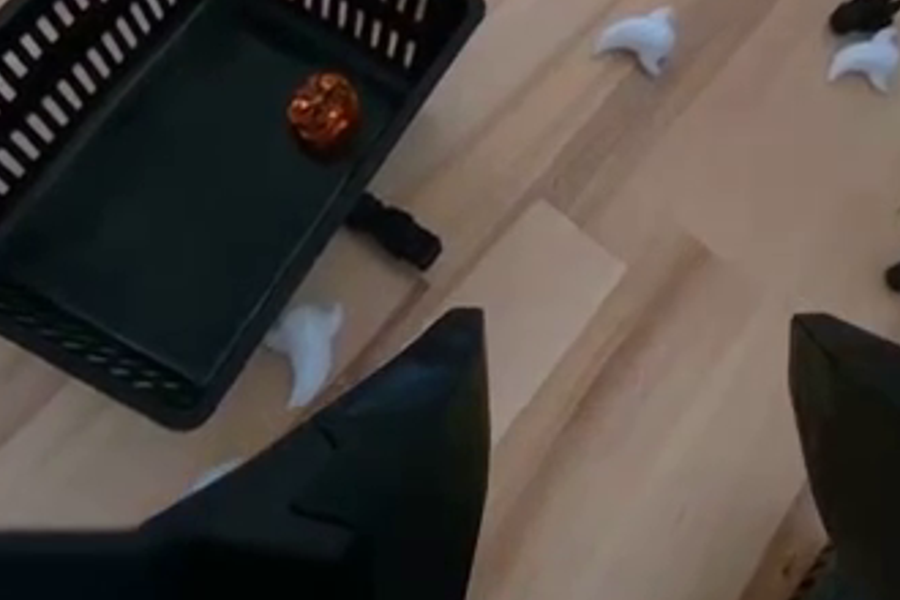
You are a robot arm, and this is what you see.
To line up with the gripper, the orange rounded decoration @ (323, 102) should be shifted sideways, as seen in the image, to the right.
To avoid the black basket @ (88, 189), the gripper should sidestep right.
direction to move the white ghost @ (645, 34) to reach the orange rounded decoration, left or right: left
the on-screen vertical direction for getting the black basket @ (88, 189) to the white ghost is up
